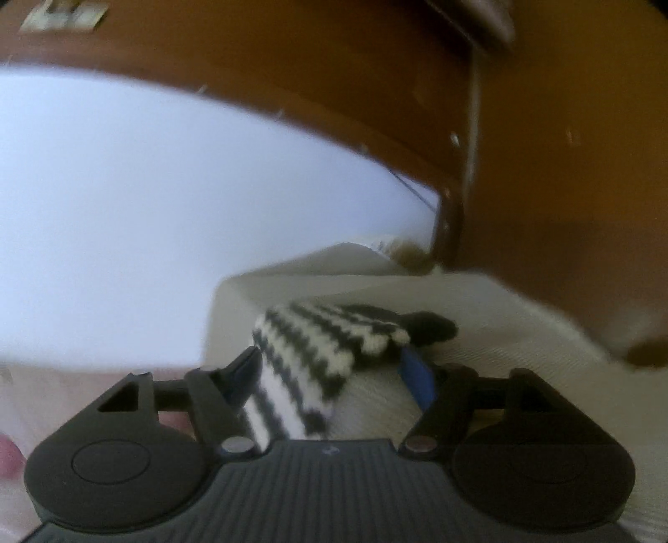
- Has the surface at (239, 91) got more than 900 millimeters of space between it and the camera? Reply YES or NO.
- NO
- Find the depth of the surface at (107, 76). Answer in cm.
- It's about 30.0 centimeters away.
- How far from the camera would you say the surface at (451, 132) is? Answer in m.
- The surface at (451, 132) sits about 0.622 meters away.
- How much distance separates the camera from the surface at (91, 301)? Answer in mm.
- That's 347 millimeters.
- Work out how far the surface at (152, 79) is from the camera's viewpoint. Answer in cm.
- The camera is 33.7 centimeters from the surface at (152, 79).
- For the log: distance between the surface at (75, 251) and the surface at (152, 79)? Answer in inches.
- I get 10.7 inches.
